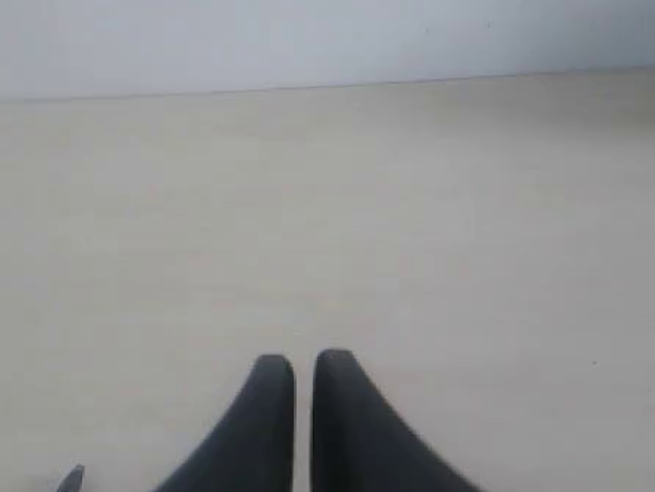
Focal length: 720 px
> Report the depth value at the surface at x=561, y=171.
About 51.7cm.
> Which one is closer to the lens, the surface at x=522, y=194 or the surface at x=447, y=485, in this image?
The surface at x=447, y=485.
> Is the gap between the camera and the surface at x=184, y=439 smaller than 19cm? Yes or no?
No.
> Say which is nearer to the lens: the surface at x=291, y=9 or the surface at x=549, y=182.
The surface at x=549, y=182.
